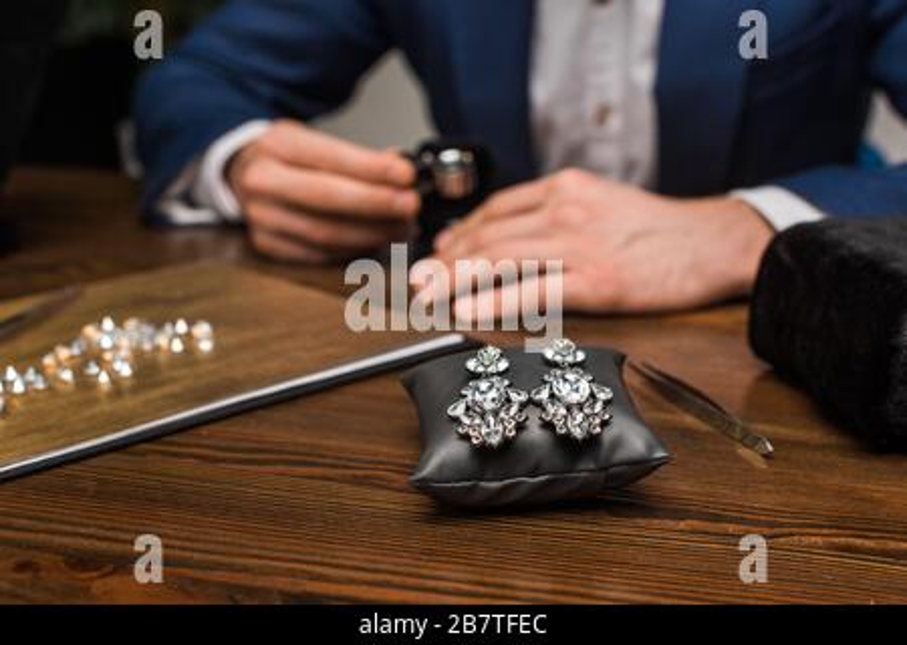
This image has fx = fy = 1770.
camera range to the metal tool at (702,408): 66.7 cm
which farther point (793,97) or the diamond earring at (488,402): Point (793,97)
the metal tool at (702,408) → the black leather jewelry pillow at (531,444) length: 11.3 cm
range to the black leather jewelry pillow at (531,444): 57.8 cm
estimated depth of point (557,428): 57.5 cm
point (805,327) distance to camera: 67.1 cm
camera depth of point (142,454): 63.5 cm
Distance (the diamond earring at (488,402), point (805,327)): 15.7 cm
